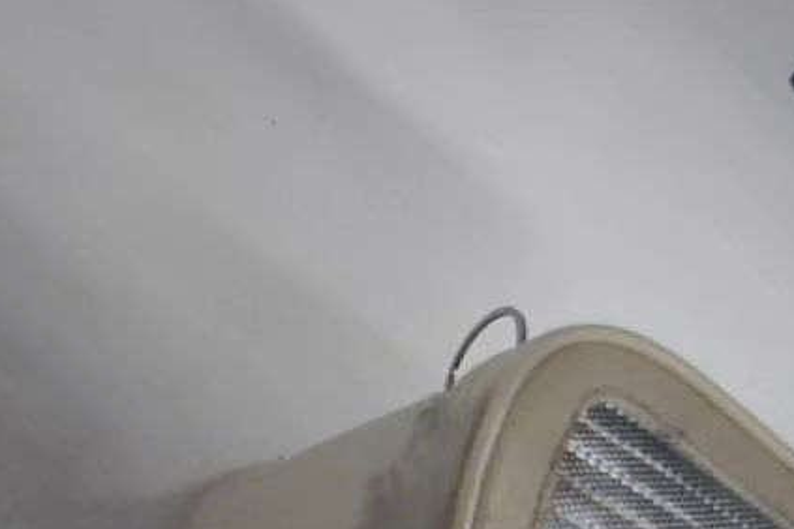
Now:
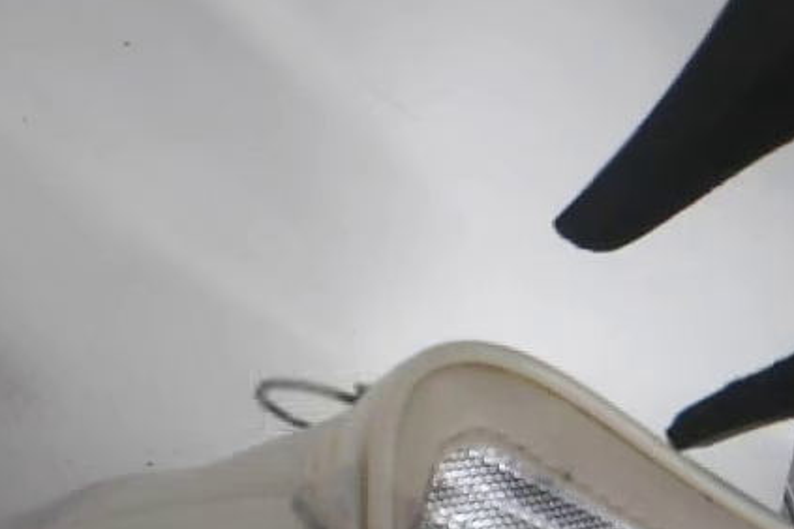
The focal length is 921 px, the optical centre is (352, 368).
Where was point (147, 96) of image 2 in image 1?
[312, 192]
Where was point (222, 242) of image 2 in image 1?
[368, 309]
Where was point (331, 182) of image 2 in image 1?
[459, 260]
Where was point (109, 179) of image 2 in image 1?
[281, 257]
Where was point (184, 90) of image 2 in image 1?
[341, 187]
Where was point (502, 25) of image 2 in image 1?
[613, 126]
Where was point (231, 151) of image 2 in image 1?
[377, 234]
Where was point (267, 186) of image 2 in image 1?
[406, 263]
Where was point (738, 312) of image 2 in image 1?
out of view
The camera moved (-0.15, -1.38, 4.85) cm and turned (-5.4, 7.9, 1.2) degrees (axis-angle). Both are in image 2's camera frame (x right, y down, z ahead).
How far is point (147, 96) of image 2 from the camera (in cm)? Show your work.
In image 1: (312, 192)
Lens distortion: small
Corrected for the turn = (312, 192) rotated by (5.4, -7.9, -1.2) degrees = (176, 99)
Parallax in x = 176 - 147 = 29 px
Pixels from centre = 176 - 352 = -176 px
Depth = (focal length × move right - pixels from centre × move ahead) / parallax = (921 × (-0.15) - (-176) × 4.85) / 29 = (-138.15 - (-853.6)) / 29 = 715.45 / 29 = 24.7 cm
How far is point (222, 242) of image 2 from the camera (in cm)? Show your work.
In image 1: (368, 309)
Lens distortion: small
Corrected for the turn = (368, 309) rotated by (5.4, -7.9, -1.2) degrees = (238, 221)
Parallax in y = 221 - 242 = -21 px
Pixels from centre = 221 - 368 = -147 px
Depth = (focal length × move down - pixels from centre × move ahead) / parallax = (921 × (-1.38) - (-147) × 4.85) / (-21) = (-1270.98 - (-712.95)) / (-21) = -558.03 / (-21) = 26.6 cm
